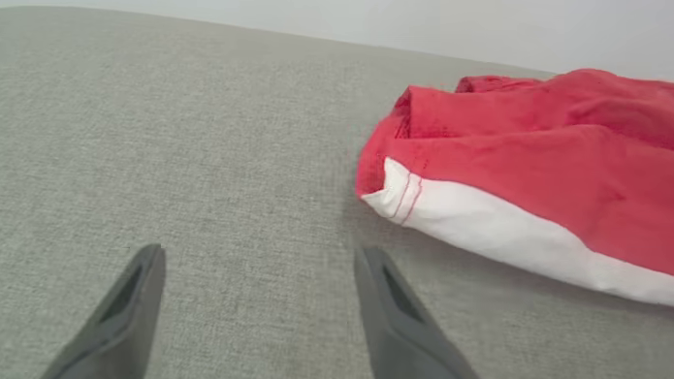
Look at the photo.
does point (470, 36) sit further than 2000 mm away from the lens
no
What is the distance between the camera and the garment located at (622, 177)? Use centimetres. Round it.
about 24 cm
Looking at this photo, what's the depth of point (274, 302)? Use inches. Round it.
about 7 in
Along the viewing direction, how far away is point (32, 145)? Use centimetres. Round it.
about 23 cm
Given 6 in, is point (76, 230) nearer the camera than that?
no
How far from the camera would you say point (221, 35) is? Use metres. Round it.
about 0.40 m
